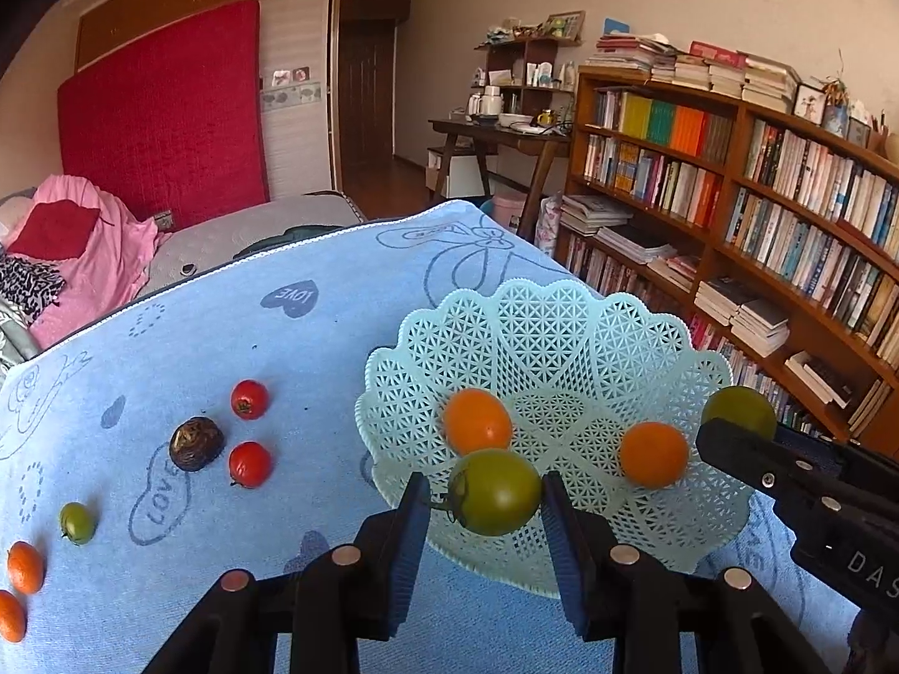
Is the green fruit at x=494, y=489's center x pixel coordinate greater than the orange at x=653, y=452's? no
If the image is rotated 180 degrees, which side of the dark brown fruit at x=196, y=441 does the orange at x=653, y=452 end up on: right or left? left
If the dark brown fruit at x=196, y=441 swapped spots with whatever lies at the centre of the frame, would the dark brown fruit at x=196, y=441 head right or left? right
